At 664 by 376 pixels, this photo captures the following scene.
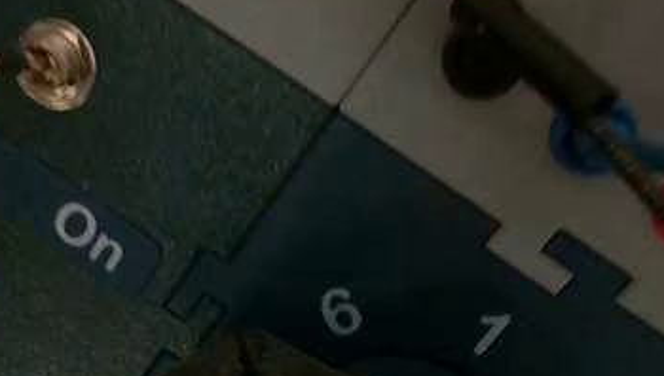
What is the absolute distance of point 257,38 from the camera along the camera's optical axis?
0.486 feet

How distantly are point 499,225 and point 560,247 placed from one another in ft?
0.04

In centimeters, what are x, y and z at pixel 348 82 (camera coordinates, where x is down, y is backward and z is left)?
(-1.9, -14.9, -0.2)

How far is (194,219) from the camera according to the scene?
0.16m

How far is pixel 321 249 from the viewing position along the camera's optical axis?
15.8 cm

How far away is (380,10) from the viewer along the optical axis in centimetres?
14.6

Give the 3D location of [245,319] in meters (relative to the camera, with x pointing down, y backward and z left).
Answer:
(0.027, -0.164, 0.018)

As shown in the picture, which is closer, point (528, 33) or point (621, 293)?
point (528, 33)

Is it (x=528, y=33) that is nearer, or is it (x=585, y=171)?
(x=528, y=33)

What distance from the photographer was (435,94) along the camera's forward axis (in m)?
0.15

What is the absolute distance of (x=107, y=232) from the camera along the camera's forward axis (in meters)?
0.16

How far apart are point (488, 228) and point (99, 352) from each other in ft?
0.28

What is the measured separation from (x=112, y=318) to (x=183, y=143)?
0.04m

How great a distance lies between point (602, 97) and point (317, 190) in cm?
5.7

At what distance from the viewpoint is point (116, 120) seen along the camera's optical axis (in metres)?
0.15

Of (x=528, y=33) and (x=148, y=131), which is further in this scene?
(x=148, y=131)

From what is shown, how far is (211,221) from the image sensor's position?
15.8 centimetres

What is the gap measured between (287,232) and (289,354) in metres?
0.04

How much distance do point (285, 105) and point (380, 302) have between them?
0.141 ft

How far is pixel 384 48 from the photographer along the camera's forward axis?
0.15 m

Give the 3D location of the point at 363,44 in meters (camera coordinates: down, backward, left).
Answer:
(-0.025, -0.147, -0.005)
